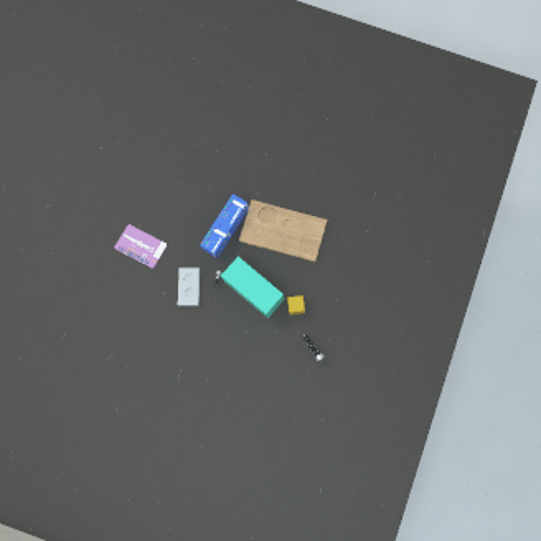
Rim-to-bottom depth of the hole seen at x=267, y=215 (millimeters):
7
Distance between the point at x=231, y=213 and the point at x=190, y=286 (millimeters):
156
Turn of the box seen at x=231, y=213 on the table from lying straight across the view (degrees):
59
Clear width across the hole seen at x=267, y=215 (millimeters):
35
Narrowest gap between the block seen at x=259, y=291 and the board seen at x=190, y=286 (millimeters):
46
